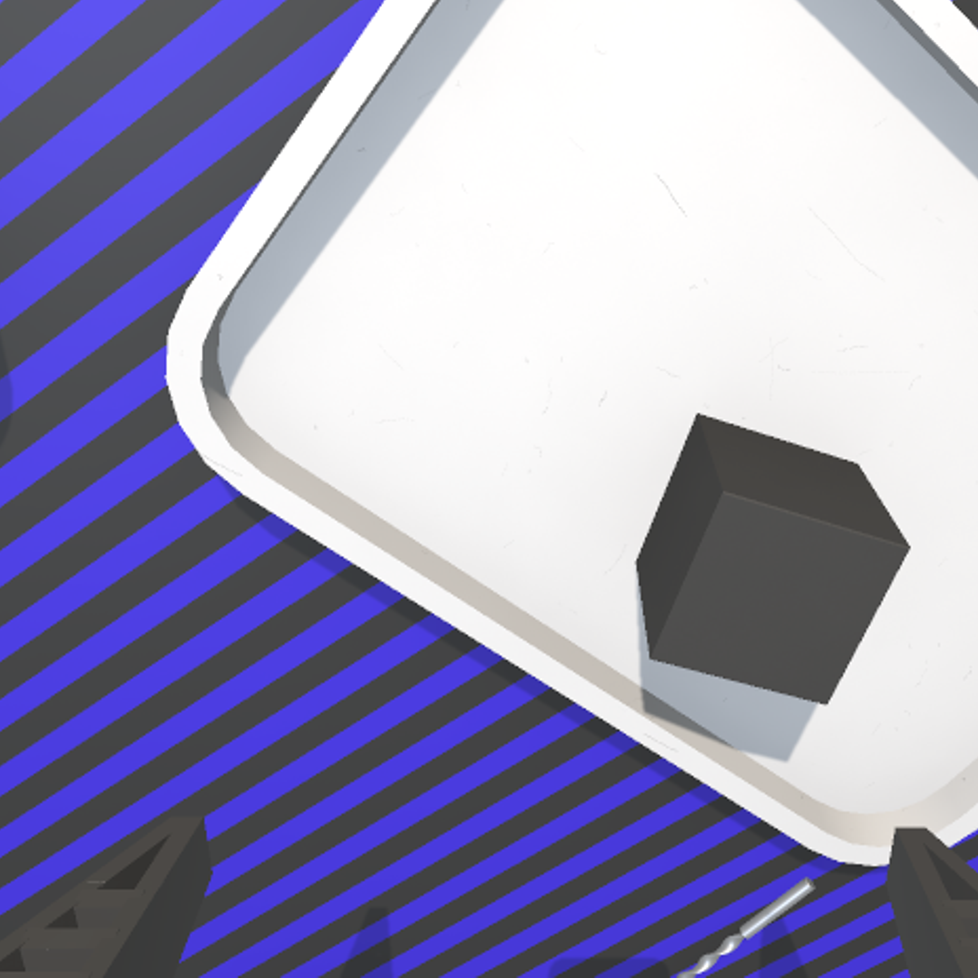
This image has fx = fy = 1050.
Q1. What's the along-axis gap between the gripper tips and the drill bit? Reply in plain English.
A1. Along the gripper's pointing direction, the drill bit lies ahead of the fingertips by 110 mm.

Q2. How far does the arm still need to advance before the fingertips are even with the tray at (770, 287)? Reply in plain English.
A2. The forward offset of the tray from the gripper's fingertips along the gripper's axis is 104 mm.

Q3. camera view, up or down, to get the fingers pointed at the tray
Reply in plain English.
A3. Seen from the hand camera, aiming at the tray calls for a shift up.

